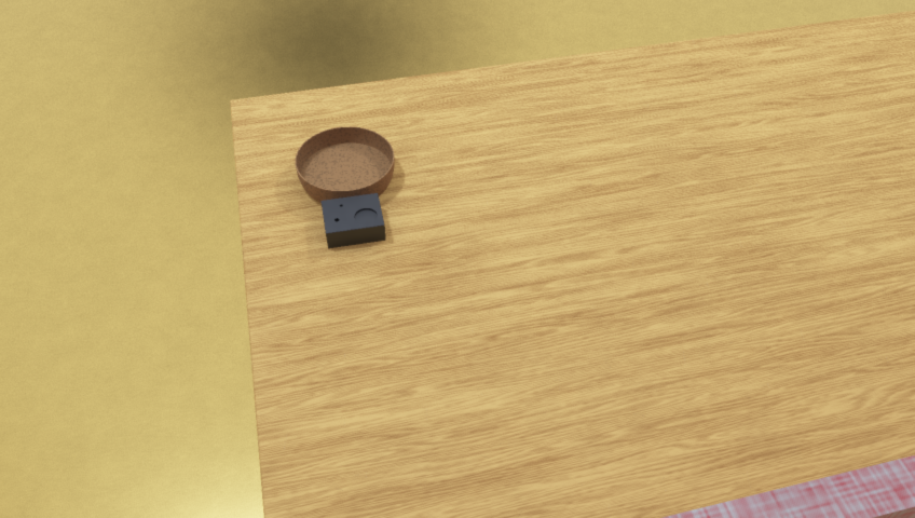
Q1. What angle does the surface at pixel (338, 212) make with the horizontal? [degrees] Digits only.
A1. 1

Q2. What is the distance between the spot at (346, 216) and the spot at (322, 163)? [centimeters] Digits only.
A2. 14.7

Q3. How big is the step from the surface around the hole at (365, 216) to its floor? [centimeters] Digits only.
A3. 0.3

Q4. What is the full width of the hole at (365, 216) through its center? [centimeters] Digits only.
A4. 3.2

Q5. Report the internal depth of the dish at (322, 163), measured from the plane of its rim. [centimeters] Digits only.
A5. 2.9

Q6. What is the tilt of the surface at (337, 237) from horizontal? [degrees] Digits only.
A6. 89

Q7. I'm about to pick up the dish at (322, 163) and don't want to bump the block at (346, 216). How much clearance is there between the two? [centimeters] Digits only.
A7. 0.5

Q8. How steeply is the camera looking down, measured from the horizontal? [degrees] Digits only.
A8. 48

